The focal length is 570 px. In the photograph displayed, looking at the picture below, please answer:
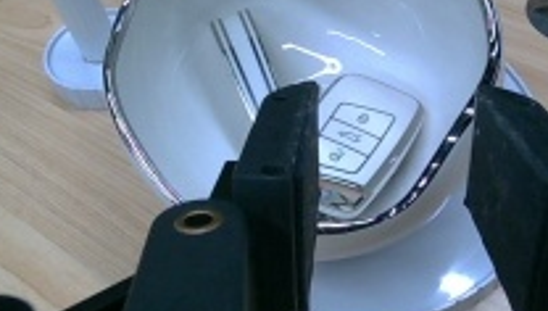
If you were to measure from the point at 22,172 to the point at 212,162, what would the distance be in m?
0.106

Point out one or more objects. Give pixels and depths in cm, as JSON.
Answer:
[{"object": "key fob", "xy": [364, 143], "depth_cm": 21.7}, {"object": "bowl", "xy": [188, 22], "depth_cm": 23.2}]

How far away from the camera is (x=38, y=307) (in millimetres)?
251

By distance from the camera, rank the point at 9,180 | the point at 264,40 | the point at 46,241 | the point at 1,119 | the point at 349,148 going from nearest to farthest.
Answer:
the point at 349,148, the point at 264,40, the point at 46,241, the point at 9,180, the point at 1,119

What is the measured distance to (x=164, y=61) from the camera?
0.227 metres

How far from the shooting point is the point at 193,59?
241 mm

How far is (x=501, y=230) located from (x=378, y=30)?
0.531ft

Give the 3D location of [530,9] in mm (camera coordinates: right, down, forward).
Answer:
(149, -85, 312)

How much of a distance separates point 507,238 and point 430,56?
0.150 meters

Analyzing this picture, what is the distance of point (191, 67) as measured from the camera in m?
0.241

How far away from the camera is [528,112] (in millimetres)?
88

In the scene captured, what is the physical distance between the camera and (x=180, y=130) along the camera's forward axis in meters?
0.231

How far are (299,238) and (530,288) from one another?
0.033 metres

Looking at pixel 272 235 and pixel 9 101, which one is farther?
pixel 9 101

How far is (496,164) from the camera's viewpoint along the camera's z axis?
88 millimetres

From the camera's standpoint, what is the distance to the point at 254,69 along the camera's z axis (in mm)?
237

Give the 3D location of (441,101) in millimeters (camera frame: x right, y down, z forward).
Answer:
(68, -22, 223)

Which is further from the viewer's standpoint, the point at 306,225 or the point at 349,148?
the point at 349,148
